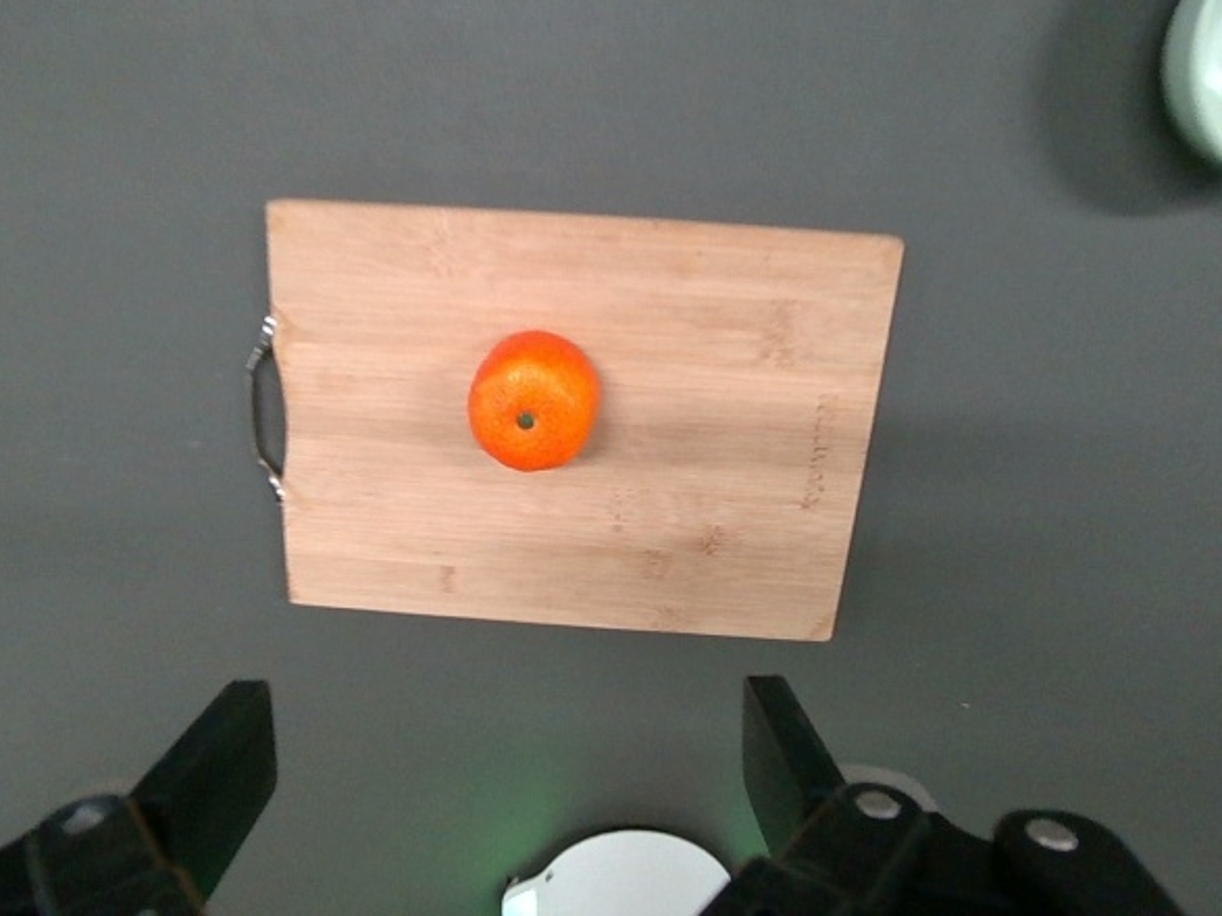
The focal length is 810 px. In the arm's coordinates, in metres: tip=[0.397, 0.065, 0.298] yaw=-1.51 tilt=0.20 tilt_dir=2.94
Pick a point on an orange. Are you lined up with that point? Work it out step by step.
Orange: at (536, 394)
Where the gripper would land: (566, 416)
Offset right in the image ≈ -0.014 m
Offset up in the image ≈ 0.011 m
Image right, in the arm's axes = (cos(yaw), sin(yaw)) = (cos(-1.51), sin(-1.51)) = (0.061, -0.998)
Image up, in the arm's axes = (-sin(yaw), cos(yaw)) = (0.998, 0.061)
Move = offset right × image right + offset up × image up = -0.014 × (0.061, -0.998) + 0.011 × (0.998, 0.061) = (0.010, 0.015) m
New position = tip + move = (0.397, 0.065) + (0.010, 0.015) = (0.407, 0.080) m
Length of the move = √(0.010² + 0.015²) = 0.018 m
Lined up (within 0.02 m)? 0.018 < 0.02, so yes
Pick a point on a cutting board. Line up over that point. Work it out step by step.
Cutting board: at (702, 515)
Where the gripper would land: (566, 416)
Offset right in the image ≈ 0.075 m
Offset up in the image ≈ -0.076 m
Image right, in the arm's axes = (cos(yaw), sin(yaw)) = (cos(-1.51), sin(-1.51)) = (0.061, -0.998)
Image up, in the arm's axes = (-sin(yaw), cos(yaw)) = (0.998, 0.061)
Move = offset right × image right + offset up × image up = 0.075 × (0.061, -0.998) + (-0.076) × (0.998, 0.061) = (-0.071, -0.079) m
New position = tip + move = (0.397, 0.065) + (-0.071, -0.079) = (0.326, -0.014) m
Length of the move = √((-0.071)² + (-0.079)²) = 0.106 m
Lined up to begin with (within 0.02 m)? 0.106 ≥ 0.02, so no
